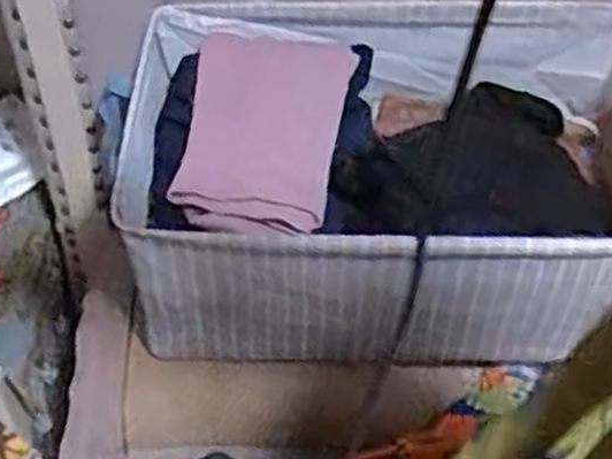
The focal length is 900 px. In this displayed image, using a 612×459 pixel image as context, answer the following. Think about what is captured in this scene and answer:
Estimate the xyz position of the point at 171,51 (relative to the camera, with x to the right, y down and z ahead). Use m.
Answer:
(-0.127, -0.169, 0.852)

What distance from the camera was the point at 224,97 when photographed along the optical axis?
826mm

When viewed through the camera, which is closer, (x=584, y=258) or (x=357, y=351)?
(x=584, y=258)

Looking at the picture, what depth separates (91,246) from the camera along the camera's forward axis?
95.7cm

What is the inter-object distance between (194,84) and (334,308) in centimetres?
25.8

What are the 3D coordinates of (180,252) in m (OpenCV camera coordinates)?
(-0.097, 0.018, 0.695)

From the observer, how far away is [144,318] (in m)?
0.784

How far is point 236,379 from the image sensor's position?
84.9 centimetres

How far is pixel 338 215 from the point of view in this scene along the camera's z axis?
0.794m

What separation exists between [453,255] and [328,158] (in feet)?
0.546

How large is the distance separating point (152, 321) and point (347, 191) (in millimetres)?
205

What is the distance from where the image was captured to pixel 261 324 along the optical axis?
0.755m

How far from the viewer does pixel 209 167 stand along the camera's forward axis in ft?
2.562

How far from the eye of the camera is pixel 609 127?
90.1cm

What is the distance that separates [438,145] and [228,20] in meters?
0.235

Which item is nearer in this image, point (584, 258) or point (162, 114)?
point (584, 258)

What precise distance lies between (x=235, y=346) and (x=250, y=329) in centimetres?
2.9

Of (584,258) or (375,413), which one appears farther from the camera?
(375,413)

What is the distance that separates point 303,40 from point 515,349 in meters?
0.341

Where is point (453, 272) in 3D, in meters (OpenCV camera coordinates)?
(0.113, 0.033, 0.697)

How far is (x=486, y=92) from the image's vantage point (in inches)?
34.67
